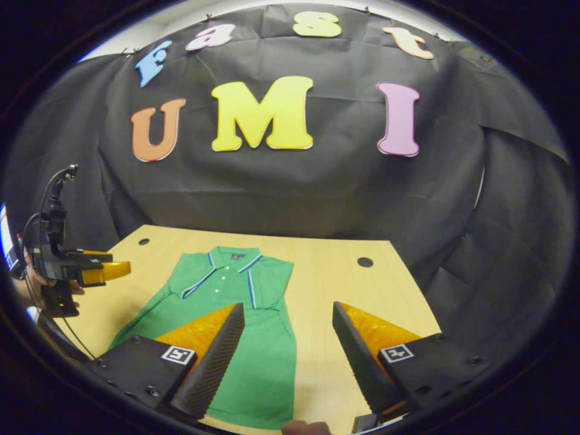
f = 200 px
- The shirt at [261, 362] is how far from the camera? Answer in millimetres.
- 255 millimetres
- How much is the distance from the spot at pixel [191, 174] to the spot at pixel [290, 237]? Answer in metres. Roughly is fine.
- 0.46 metres
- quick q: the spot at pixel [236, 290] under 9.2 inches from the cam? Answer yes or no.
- no
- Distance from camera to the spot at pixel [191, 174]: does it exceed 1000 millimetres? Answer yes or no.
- no
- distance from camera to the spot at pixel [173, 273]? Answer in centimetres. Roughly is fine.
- 47 centimetres
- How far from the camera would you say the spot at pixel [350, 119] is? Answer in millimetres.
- 524 millimetres
